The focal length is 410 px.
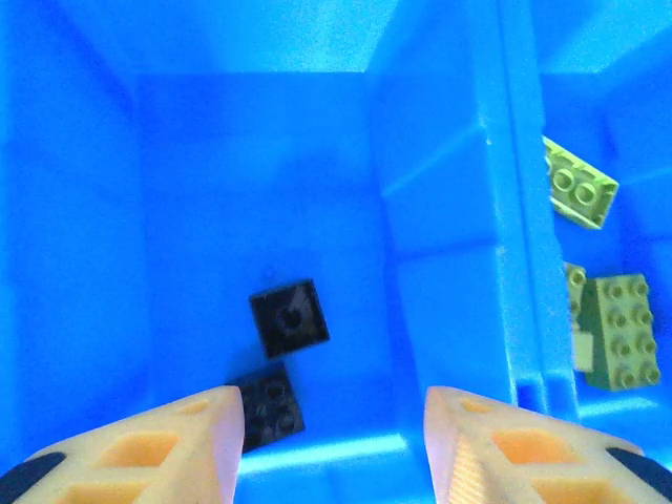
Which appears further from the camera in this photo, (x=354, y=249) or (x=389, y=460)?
(x=354, y=249)

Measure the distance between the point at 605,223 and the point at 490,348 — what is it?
177mm

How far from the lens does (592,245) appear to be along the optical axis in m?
0.250

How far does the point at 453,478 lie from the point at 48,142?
146 millimetres

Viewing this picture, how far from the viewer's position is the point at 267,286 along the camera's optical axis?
22.0 centimetres

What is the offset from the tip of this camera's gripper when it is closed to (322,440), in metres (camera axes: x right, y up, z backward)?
(-0.005, -0.064, -0.125)

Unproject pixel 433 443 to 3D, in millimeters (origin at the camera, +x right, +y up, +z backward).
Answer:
(22, -40, -87)

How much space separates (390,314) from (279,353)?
6.5 centimetres

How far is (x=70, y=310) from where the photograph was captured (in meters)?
0.134

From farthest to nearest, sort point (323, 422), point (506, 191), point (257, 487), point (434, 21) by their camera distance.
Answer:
point (323, 422) > point (257, 487) > point (434, 21) > point (506, 191)

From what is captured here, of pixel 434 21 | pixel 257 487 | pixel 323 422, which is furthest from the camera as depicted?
pixel 323 422

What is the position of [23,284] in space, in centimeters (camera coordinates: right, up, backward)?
(-8.3, -0.8, -11.0)

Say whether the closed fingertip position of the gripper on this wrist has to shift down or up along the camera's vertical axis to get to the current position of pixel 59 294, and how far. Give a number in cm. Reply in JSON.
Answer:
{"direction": "up", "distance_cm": 2.2}

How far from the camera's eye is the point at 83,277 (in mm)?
145

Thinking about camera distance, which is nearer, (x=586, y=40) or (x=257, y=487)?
(x=257, y=487)

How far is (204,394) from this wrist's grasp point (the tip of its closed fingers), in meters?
0.029

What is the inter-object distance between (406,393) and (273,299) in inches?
3.27

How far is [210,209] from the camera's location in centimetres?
21.8

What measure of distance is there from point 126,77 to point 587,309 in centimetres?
28.0

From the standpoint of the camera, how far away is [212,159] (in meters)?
0.219

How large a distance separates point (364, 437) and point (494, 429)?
0.167 m

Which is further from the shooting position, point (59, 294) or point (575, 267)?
point (575, 267)

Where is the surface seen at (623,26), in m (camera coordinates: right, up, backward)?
(0.152, 0.117, -0.211)

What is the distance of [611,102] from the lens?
0.838 ft

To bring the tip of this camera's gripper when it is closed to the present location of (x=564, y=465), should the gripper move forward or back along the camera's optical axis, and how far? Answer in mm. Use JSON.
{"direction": "back", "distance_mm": 34}

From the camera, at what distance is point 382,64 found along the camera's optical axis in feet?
0.679

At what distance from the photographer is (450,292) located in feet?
0.515
